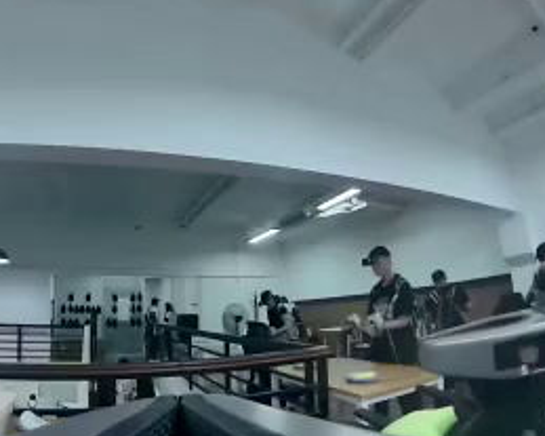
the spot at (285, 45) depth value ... 252 centimetres
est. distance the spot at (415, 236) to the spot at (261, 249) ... 308 centimetres
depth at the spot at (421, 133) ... 312 centimetres
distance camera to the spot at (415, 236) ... 540 centimetres
